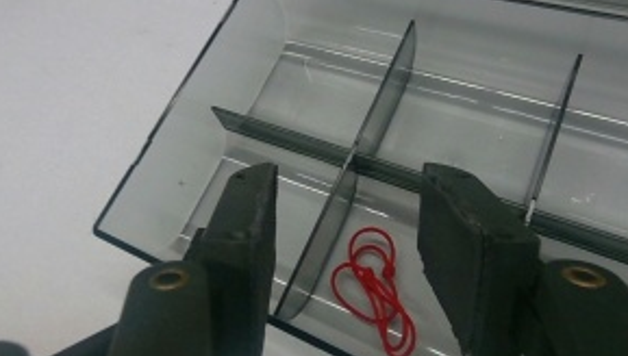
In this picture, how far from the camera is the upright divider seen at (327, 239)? Around 0.165 metres
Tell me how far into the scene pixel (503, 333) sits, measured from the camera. Around 0.076 metres
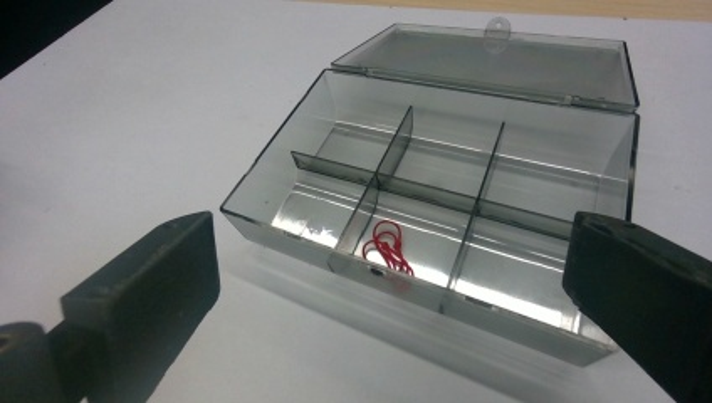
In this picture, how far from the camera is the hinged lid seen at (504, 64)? Around 0.278 metres
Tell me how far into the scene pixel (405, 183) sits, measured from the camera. Around 0.210 metres
